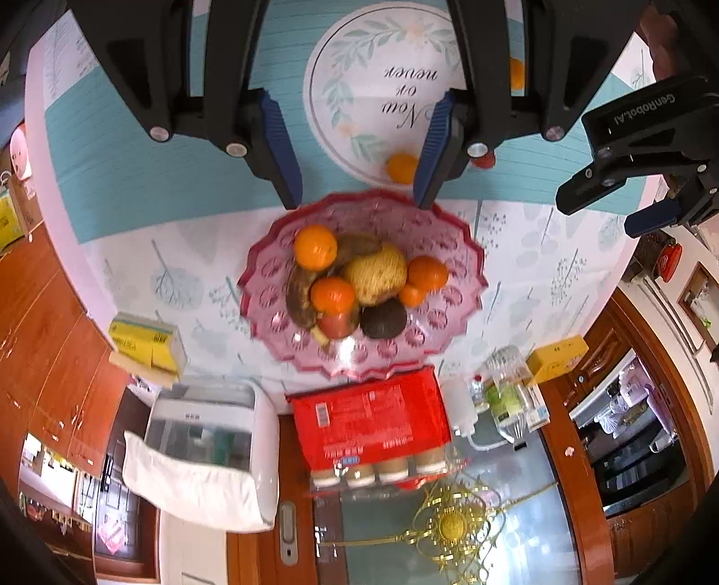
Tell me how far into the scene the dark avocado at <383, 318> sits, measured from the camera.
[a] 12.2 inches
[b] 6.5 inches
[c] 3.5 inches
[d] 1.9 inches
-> a
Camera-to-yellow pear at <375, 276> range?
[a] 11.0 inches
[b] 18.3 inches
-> a
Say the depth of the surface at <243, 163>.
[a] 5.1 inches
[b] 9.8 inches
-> b
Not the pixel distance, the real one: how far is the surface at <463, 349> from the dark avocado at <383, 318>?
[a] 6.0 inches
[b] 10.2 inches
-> b
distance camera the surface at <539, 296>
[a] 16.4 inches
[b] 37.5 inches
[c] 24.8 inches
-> a
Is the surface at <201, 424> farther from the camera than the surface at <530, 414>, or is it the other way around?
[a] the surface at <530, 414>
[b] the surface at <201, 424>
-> a
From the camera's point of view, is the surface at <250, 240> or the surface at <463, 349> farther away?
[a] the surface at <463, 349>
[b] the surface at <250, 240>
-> a
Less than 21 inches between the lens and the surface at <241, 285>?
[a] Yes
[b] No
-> a
